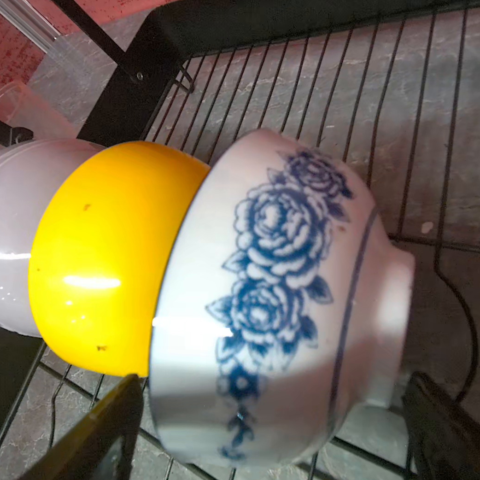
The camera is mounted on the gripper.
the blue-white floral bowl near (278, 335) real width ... 6.6 centimetres.
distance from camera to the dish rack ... 25.5 centimetres.
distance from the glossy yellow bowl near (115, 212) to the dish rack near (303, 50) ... 20.6 centimetres.
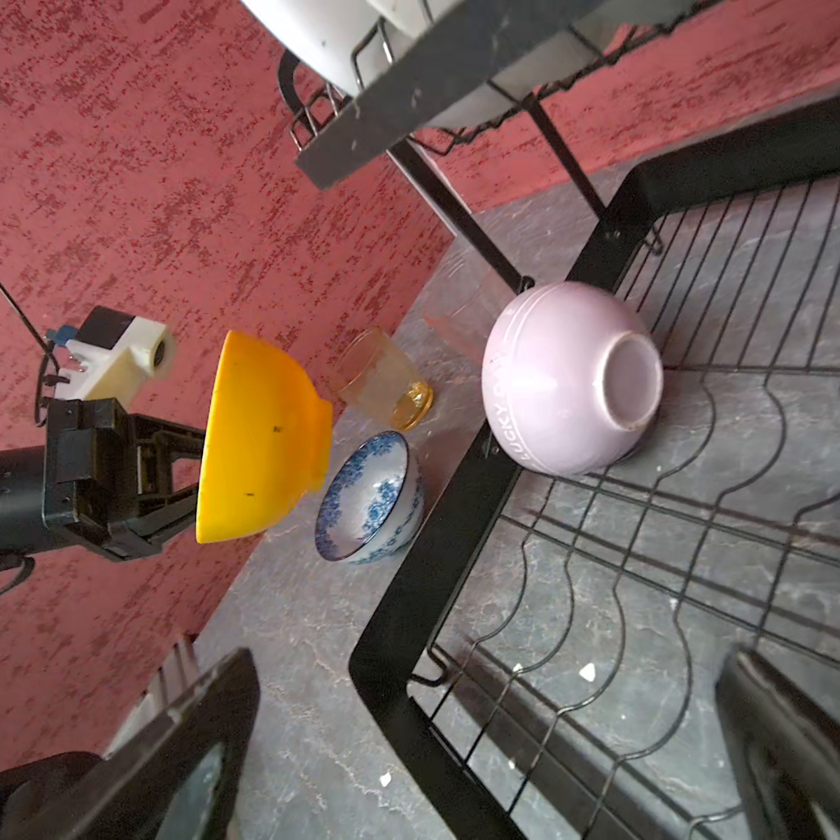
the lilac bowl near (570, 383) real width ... 10.0 centimetres.
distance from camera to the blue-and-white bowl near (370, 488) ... 46.7 centimetres.
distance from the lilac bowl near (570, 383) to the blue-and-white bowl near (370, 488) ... 28.6 centimetres.
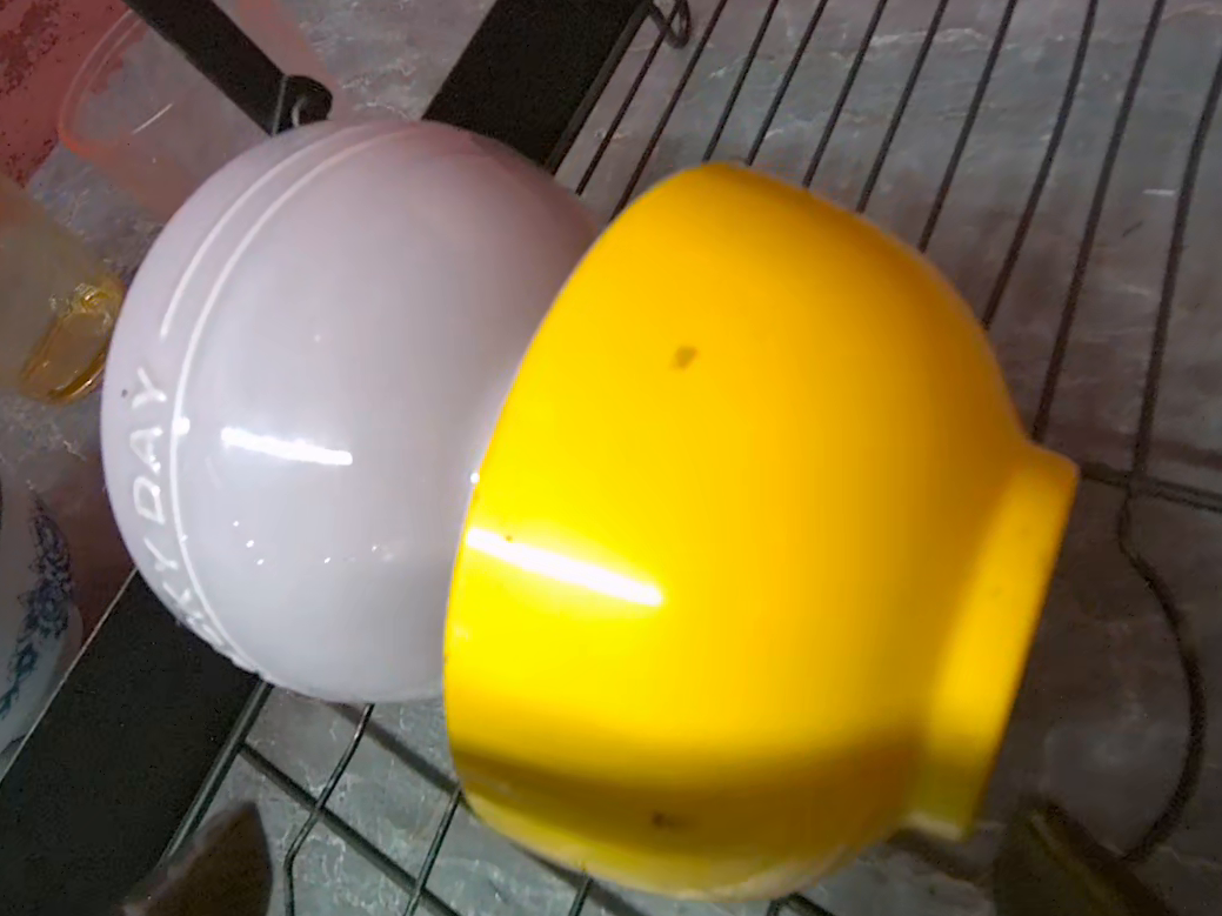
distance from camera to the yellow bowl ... 8.6 centimetres.
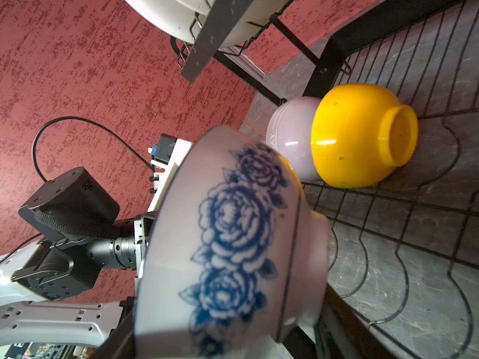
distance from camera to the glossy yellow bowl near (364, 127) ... 18.1 centimetres.
